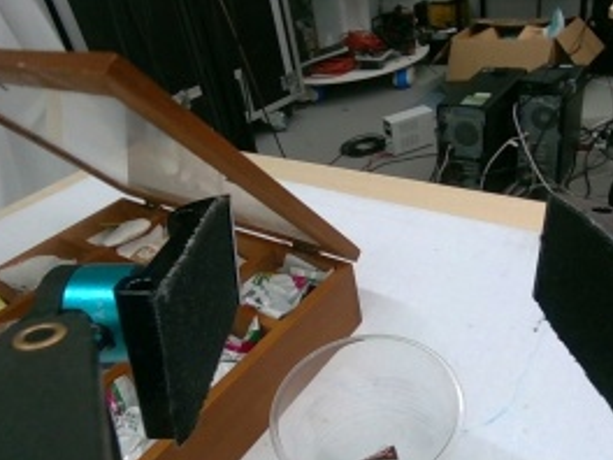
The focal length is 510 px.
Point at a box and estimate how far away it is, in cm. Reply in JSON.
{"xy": [500, 42], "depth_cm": 233.8}
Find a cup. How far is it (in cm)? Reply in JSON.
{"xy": [368, 412], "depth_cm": 22.1}
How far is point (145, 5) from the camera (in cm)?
193.6
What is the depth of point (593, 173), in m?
1.800
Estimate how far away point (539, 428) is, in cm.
26.6
